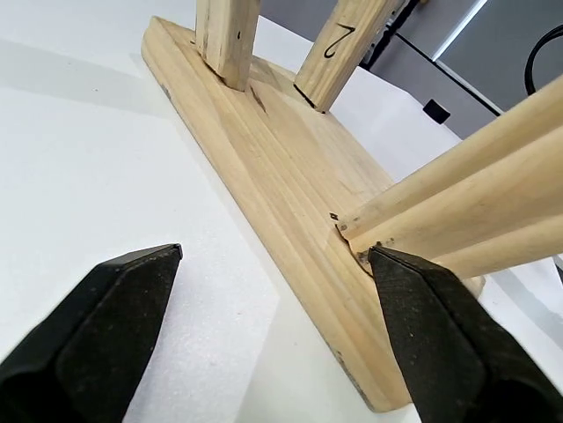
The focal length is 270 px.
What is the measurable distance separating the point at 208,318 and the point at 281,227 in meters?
0.050

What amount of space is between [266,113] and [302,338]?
0.153 m

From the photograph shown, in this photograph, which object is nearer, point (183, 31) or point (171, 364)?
point (171, 364)

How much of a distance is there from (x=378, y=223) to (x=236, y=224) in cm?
6.9

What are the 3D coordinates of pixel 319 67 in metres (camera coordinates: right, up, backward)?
(0.037, 0.156, -0.255)

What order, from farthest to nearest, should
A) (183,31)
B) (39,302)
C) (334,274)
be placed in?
1. (183,31)
2. (334,274)
3. (39,302)

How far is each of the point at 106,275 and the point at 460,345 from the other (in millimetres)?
81

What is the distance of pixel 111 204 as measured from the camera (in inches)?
4.26

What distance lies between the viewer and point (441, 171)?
103mm

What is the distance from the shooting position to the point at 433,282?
6.6cm

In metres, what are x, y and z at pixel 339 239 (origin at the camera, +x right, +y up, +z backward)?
(0.030, -0.004, -0.138)

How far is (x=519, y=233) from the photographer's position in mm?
94

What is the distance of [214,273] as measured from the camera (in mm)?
113

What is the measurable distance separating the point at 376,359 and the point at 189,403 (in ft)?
0.235

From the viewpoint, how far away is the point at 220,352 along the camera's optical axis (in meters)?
0.096

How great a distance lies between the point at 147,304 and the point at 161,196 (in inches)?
2.43

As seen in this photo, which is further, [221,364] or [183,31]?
[183,31]

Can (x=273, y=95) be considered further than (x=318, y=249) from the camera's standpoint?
Yes

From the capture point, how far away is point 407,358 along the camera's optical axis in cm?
7.2

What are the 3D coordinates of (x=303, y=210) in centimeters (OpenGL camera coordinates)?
(1.2, 1.1, -14.0)

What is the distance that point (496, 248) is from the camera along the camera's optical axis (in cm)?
10.0

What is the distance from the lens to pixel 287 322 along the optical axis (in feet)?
0.382

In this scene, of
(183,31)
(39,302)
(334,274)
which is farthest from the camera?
(183,31)
